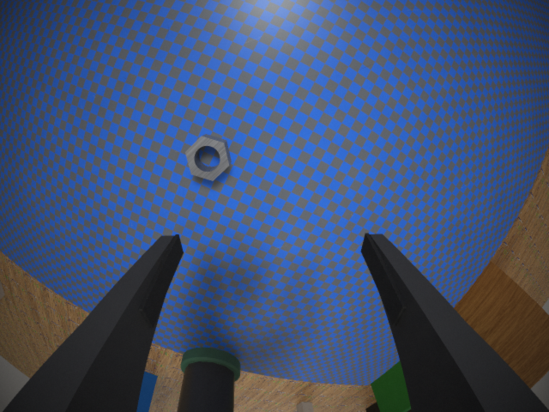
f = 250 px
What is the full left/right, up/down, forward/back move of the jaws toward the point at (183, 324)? Left by 11.5 cm, then down by 20.3 cm, then forward by 9.0 cm
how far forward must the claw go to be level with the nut 10.4 cm
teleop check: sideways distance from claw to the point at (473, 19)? Right by 22.6 cm
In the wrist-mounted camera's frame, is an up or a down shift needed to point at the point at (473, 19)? Up
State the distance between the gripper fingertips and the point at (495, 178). 31.9 cm
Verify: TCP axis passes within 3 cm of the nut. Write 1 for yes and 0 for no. 0
